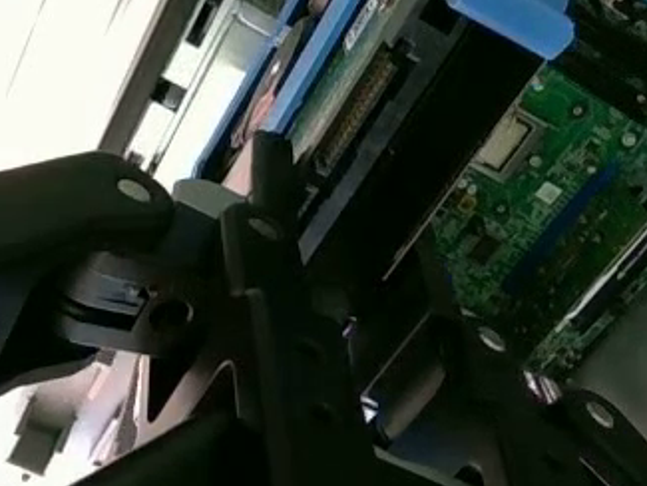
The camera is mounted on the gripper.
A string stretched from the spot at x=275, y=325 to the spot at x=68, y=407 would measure 54.5 cm.
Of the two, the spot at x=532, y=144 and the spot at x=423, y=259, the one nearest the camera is the spot at x=423, y=259.
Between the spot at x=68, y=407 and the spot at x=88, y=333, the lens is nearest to the spot at x=88, y=333.
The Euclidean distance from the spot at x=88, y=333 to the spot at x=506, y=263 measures 44.8 cm.
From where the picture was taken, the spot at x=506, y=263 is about 52.9 cm away.
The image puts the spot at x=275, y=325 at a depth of 9.5 cm.
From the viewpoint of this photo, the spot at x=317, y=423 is 8.2 cm away.
